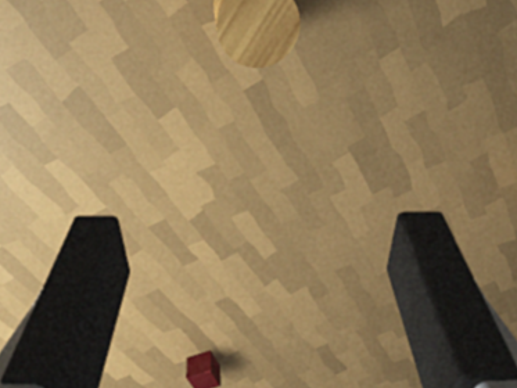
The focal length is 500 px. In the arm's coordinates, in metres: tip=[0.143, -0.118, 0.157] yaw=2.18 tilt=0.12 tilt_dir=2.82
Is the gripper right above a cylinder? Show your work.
Cylinder: pixel (255, 17)
Spot straight below the gripper: (223, 34)
Gap right in the picture ≈ 0.013 m
Gap up in the picture ≈ 0.018 m
Picture right, in the arm's axes = (cos(yaw), sin(yaw)) = (cos(2.18), sin(2.18)) = (-0.572, 0.820)
Picture up, in the arm's axes = (-sin(yaw), cos(yaw)) = (-0.820, -0.572)
Move = gap right × picture right + gap up × picture up = 0.013 × (-0.572, 0.820) + 0.018 × (-0.820, -0.572) = (-0.022, 0.000) m
Target = tip + move = (0.143, -0.118) + (-0.022, 0.000) = (0.121, -0.118) m
Length of the move = √((-0.022)² + 0.000²) = 0.022 m
Lined up (within 0.02 m)? 0.022 ≥ 0.02, so no
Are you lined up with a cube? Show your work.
Cube: pixel (203, 372)
Spot straight below the gripper: (223, 34)
Gap right in the picture ≈ -0.028 m
Gap up in the picture ≈ -0.239 m
Picture right, in the arm's axes = (cos(yaw), sin(yaw)) = (cos(2.18), sin(2.18)) = (-0.572, 0.820)
Picture up, in the arm's axes = (-sin(yaw), cos(yaw)) = (-0.820, -0.572)
Move = gap right × picture right + gap up × picture up = -0.028 × (-0.572, 0.820) + (-0.239) × (-0.820, -0.572) = (0.212, 0.114) m
Target = tip + move = (0.143, -0.118) + (0.212, 0.114) = (0.355, -0.004) m
Length of the move = √(0.212² + 0.114²) = 0.241 m
Lined up (within 0.02 m)? 0.241 ≥ 0.02, so no
